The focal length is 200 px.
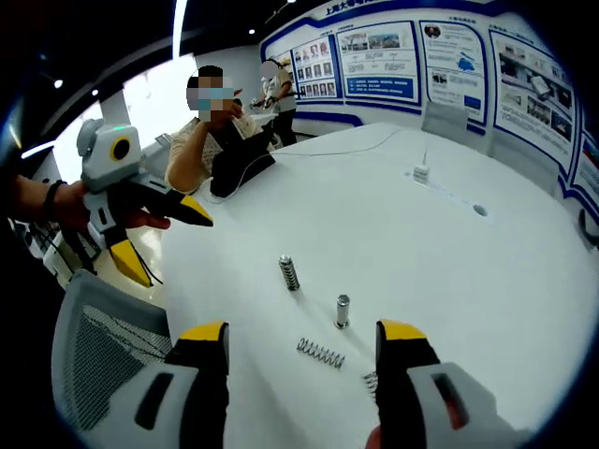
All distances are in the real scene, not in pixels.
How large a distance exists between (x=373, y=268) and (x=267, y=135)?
47.8cm

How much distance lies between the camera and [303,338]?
0.653 ft

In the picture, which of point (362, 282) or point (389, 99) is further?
point (389, 99)

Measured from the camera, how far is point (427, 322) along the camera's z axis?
18.2 cm

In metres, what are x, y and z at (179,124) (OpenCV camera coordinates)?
(-2.615, -2.263, 3.100)

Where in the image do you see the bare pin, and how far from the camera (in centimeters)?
(343, 311), 17.5 centimeters

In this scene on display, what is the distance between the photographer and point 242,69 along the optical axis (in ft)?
10.46

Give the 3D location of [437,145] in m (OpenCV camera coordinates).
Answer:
(0.561, -0.362, 0.626)

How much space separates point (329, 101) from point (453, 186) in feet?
9.69

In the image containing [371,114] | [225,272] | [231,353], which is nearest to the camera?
[231,353]

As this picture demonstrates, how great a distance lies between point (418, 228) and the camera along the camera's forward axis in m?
0.30

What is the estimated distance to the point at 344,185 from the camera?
17.16 inches

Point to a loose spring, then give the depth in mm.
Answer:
[320, 352], 183 mm

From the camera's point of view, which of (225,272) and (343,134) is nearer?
(225,272)

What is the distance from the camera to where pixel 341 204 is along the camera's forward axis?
1.251ft

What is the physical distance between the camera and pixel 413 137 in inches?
27.68

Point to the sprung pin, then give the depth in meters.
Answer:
(288, 271), 0.226 meters

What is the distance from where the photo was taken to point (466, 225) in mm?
279

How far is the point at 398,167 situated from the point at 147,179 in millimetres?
552

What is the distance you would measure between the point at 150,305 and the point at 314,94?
3556 millimetres
